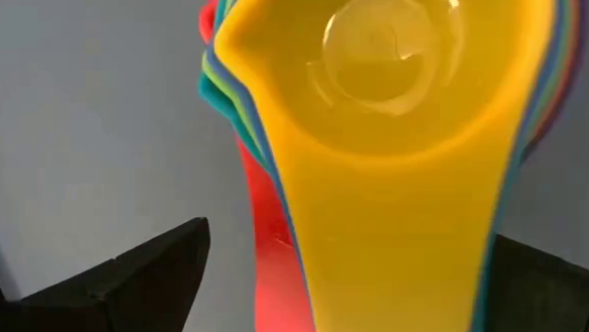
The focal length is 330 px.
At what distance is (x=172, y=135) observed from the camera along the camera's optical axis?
0.16 metres

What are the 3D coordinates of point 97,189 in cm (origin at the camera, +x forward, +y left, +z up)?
(17.5, 10.6, -1.3)

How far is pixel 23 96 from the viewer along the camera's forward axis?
0.564ft

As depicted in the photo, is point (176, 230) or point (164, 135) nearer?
point (176, 230)

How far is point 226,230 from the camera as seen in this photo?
16.1cm

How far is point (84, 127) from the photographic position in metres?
0.17

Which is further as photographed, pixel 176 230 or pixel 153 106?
pixel 153 106

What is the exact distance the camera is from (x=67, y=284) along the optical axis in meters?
0.06

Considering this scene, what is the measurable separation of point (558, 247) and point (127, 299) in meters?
0.15

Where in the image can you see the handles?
[377,283]

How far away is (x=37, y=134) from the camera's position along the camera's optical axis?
175mm

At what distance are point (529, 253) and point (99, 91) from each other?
0.18 meters

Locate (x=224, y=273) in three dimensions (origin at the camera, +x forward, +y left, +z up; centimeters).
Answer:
(16.7, 3.6, -5.6)

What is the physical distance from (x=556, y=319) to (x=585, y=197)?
85 mm

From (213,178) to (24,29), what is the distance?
12.0 cm

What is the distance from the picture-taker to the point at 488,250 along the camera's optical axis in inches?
3.29

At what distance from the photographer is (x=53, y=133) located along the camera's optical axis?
0.567 feet

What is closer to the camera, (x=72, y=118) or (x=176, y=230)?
(x=176, y=230)
